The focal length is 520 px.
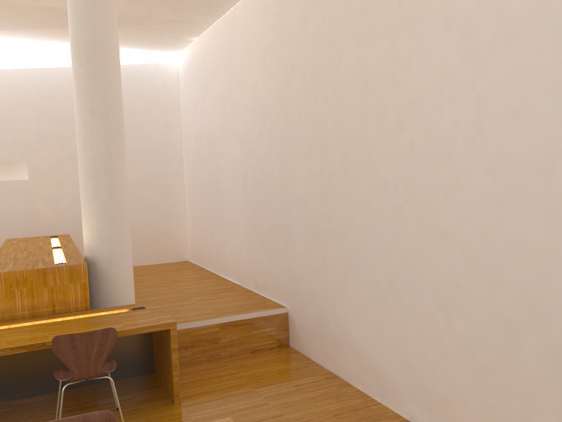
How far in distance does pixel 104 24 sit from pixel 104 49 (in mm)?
221

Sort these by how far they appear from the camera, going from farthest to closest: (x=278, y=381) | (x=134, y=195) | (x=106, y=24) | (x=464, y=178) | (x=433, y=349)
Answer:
(x=134, y=195) > (x=106, y=24) > (x=278, y=381) > (x=433, y=349) > (x=464, y=178)

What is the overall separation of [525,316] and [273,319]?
8.99 ft

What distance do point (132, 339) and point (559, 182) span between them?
3394mm

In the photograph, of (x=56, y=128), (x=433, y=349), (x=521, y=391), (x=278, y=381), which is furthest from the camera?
(x=56, y=128)

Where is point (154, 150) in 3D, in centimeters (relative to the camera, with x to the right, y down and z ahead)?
(-196, -93, 797)

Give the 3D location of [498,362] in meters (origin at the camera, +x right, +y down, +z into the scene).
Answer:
(1.11, 0.77, 2.65)

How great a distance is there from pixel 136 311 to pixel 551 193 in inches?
119

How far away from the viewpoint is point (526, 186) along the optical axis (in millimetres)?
2430

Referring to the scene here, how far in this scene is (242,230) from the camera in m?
5.92

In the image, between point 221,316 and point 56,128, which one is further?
point 56,128

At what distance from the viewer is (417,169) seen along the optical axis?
3119 millimetres

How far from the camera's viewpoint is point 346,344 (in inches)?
158

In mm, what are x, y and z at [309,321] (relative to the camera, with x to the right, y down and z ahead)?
(248, 974, 4546)

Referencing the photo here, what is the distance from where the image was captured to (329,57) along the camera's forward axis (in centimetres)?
395

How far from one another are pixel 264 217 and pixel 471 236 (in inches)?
111

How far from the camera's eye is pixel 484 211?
2665 mm

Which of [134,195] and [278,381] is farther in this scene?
[134,195]

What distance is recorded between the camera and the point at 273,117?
496 centimetres

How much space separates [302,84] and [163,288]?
3058 millimetres

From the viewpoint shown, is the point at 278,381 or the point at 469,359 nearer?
the point at 469,359

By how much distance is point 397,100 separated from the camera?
3247mm

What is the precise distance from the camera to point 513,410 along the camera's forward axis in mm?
2581
